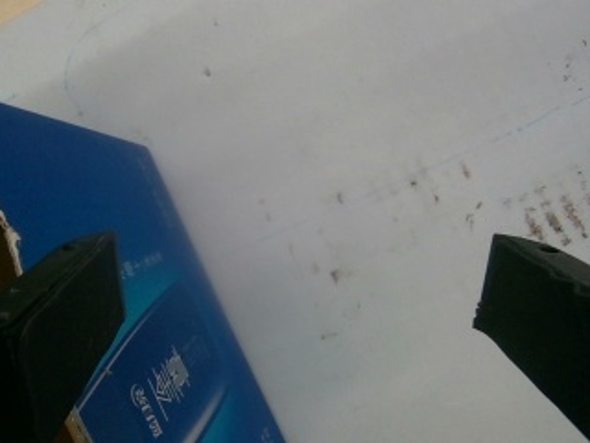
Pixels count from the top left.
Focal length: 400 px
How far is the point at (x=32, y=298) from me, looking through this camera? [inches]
2.4 in from the camera.

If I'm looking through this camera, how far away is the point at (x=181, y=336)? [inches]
Somewhere near 7.6 in.

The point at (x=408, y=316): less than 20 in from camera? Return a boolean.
True

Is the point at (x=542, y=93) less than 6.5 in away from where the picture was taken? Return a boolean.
False

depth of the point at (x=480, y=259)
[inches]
That's 10.3 in.

